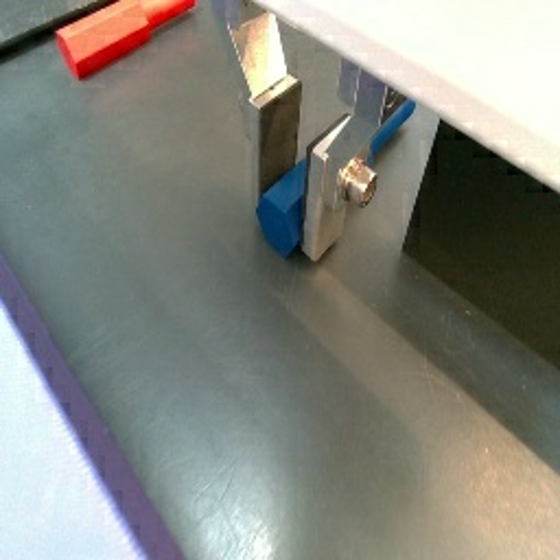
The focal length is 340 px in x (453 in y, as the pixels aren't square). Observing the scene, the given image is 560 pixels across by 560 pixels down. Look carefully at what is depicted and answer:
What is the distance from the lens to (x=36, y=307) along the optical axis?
139 millimetres

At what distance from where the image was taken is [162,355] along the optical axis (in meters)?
0.127

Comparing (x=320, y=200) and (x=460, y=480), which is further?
(x=320, y=200)

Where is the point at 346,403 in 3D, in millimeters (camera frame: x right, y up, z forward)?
(25, -31, 117)

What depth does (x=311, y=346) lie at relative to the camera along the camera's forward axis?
12.8cm

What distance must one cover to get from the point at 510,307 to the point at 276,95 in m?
0.106

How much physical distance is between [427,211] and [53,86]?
23.3cm

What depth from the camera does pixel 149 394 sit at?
120 mm

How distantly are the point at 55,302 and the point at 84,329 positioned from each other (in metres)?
0.018

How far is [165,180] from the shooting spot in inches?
6.83

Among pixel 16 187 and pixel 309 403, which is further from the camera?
pixel 16 187

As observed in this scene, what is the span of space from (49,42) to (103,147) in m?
0.121

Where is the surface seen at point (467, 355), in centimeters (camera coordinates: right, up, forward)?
(7.1, -2.0, 12.4)

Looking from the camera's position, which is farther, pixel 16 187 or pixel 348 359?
pixel 16 187

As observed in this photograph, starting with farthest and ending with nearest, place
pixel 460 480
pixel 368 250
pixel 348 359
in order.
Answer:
pixel 368 250 → pixel 348 359 → pixel 460 480

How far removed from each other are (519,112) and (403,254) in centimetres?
9.2

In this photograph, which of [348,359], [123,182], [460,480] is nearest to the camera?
[460,480]

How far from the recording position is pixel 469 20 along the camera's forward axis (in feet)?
0.200

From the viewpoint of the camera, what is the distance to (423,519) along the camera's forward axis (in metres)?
0.100

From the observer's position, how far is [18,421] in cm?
6.1

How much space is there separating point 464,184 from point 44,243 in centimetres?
17.4

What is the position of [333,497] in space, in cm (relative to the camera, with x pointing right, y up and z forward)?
(1.8, -4.9, 10.3)

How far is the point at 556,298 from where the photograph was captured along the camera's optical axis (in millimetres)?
110
